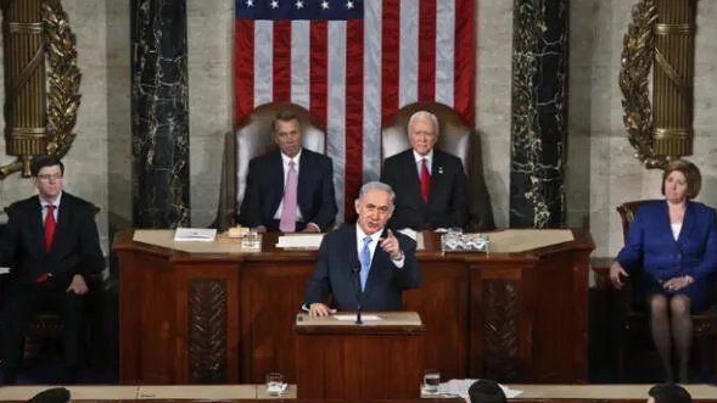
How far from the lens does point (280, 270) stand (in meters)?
18.3

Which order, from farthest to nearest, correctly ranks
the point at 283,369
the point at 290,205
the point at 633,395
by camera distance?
the point at 290,205 → the point at 283,369 → the point at 633,395

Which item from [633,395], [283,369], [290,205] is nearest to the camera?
[633,395]

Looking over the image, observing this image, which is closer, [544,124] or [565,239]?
[565,239]

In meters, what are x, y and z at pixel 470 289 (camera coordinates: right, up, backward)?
(0.68, -0.53, -18.19)

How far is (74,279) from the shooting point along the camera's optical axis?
65.9 ft

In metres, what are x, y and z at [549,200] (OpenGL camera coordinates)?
(1.46, 0.01, -22.92)

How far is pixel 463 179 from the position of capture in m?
21.8

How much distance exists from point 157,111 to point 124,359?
4226 millimetres

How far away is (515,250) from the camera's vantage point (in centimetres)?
1866

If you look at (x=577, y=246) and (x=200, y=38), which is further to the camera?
(x=200, y=38)

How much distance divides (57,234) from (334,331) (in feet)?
22.0

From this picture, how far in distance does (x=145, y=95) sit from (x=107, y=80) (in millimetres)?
868

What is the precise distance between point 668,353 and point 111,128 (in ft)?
18.1

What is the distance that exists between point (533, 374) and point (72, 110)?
590 centimetres

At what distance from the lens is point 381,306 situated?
1599 cm

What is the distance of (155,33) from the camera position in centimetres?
2255

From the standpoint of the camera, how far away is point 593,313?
22.7 meters

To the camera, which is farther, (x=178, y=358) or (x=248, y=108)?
(x=248, y=108)

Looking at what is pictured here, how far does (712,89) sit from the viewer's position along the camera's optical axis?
23.4m

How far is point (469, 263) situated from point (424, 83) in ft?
18.6

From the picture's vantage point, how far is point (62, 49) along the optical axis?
22877mm

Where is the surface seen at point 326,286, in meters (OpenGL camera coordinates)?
(-0.17, -0.46, -16.19)
